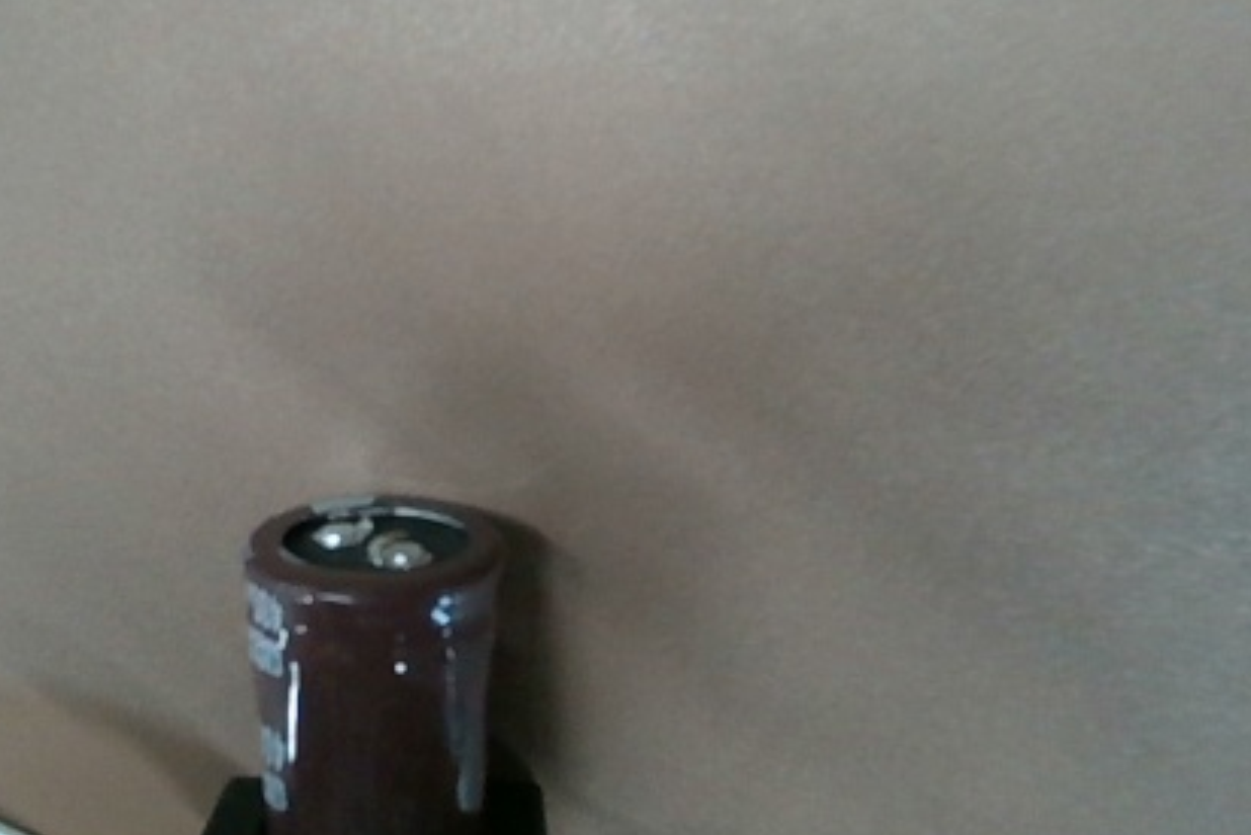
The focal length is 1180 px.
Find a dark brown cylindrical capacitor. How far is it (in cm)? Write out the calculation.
Position in the image: (371, 590)
Endpoints: (265, 778), (484, 778)
Size in the image = 484 - 265 = 219 px
Actual size ≈ 2.5 cm
Depth = focal length · actual size / size in the image = 1180 · 2.5 / 219 = 13.5 cm
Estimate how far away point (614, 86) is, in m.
0.130
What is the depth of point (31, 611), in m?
0.167
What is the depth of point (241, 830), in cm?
14.5
